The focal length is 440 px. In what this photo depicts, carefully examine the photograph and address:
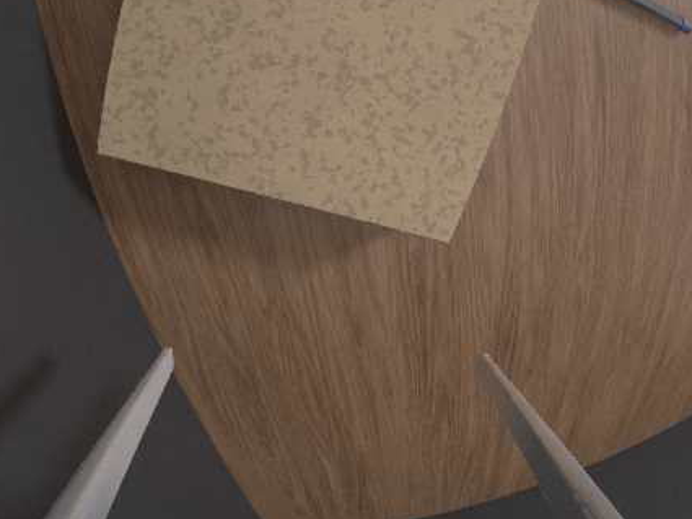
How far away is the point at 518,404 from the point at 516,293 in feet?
0.69

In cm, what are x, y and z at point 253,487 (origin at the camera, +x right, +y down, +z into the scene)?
(-8.8, 23.4, 40.0)

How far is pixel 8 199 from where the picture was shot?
156 mm

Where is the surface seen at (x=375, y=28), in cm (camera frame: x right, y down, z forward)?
(1.5, -10.2, 17.6)

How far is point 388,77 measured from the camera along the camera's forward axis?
0.616 feet

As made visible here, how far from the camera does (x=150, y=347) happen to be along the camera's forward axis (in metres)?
0.28

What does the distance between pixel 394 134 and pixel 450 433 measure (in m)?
0.30

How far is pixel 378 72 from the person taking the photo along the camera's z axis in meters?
0.19

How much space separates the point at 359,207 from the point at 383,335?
0.13m

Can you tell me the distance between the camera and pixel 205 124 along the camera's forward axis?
0.621ft

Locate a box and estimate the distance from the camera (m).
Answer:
(316, 38), 0.176 m

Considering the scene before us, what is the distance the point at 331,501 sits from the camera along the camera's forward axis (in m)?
0.42

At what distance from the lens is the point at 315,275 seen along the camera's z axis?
28.2 centimetres

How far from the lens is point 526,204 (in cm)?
27.4
